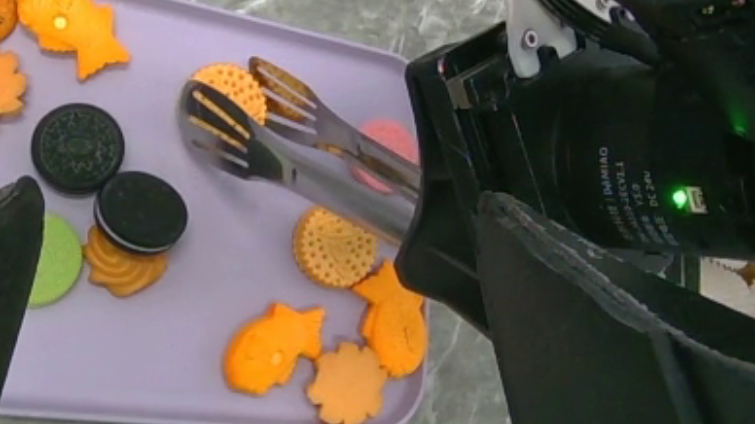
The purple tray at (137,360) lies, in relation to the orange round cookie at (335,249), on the left side of it in the image.
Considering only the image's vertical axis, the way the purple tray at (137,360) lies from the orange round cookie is down.
